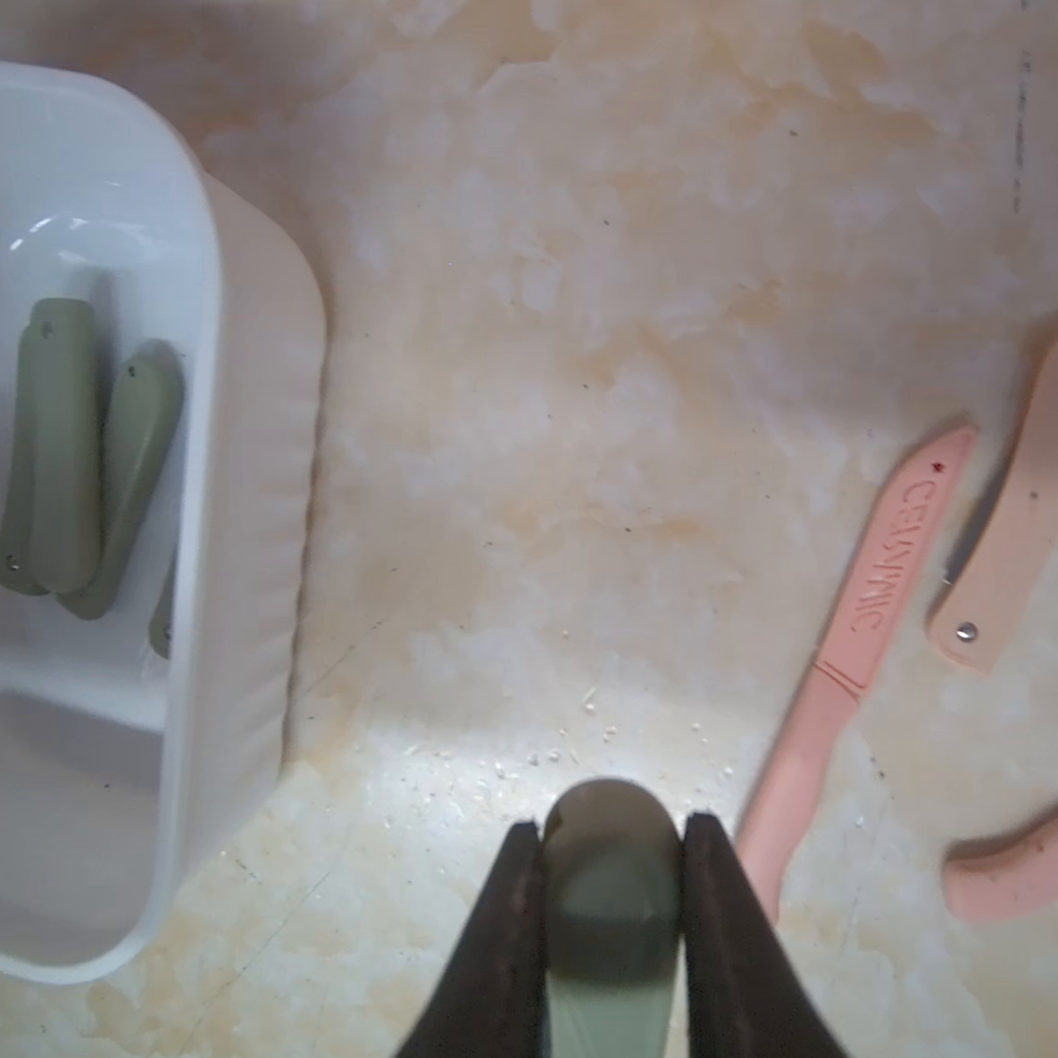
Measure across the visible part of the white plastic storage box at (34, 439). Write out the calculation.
True size ≈ 24.9 cm
Edges: (34, 68), (34, 978)
Apparent size = 978 - 68 = 910 px
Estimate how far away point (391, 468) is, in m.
0.22
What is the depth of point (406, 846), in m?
0.23
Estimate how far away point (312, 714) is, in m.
0.23
